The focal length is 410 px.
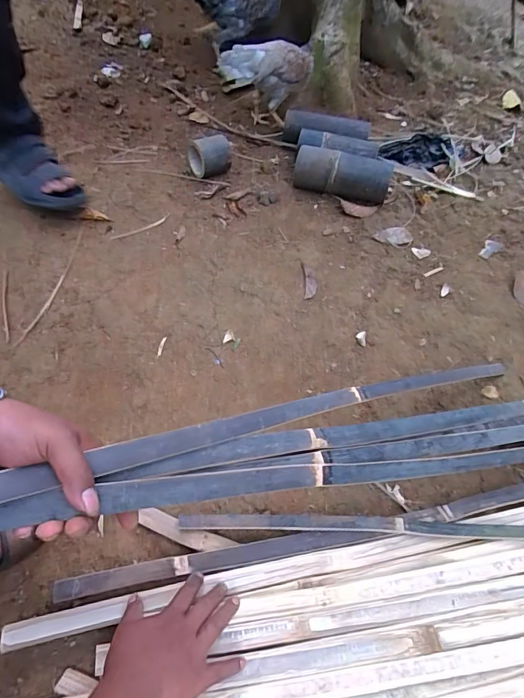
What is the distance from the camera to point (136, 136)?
3.966 ft

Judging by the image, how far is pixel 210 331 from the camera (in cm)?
81.6

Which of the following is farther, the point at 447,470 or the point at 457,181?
the point at 457,181

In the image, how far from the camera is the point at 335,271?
0.947m

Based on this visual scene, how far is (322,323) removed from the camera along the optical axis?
0.840 m

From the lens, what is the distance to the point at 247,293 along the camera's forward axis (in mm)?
872

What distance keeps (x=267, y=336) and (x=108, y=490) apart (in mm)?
527

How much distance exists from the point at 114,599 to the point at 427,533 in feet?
1.463

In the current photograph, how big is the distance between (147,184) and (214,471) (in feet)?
3.049

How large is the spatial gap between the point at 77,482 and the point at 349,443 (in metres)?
0.298

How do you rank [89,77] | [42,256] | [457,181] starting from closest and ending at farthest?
[42,256], [457,181], [89,77]

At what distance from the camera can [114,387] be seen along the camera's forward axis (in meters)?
0.738

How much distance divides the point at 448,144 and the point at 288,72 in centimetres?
53.4

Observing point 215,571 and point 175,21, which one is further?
point 175,21

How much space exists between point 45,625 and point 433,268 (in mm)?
973

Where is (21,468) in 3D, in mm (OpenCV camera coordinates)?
(-177, 88, 300)

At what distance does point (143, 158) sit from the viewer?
1144 millimetres

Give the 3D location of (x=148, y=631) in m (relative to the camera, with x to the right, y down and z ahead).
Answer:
(-0.124, 0.312, 0.448)

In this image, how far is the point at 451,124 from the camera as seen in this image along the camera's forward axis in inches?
52.38

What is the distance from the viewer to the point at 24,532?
29.4cm

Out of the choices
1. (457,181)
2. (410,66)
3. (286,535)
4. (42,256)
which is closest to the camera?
(286,535)

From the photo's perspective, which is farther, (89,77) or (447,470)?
(89,77)

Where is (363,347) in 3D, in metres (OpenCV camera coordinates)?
(0.204, -0.003, 0.820)
